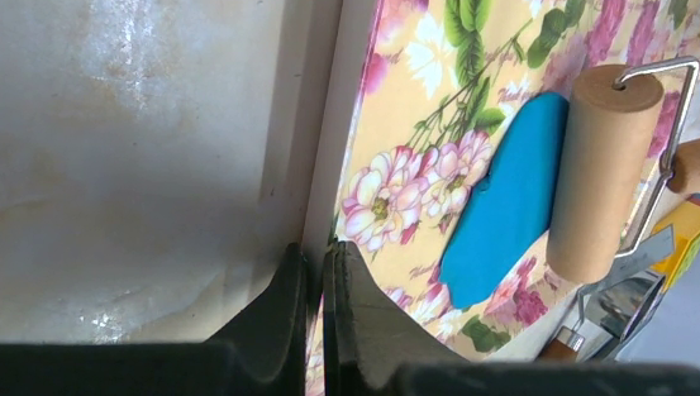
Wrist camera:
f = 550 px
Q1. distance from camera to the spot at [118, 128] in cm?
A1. 9.9 cm.

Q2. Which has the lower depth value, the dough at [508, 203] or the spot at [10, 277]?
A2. The spot at [10, 277].

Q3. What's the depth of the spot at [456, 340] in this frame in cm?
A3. 26.7 cm.

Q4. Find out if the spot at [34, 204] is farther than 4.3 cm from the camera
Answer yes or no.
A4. Yes.

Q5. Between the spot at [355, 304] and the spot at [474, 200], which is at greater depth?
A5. The spot at [474, 200].

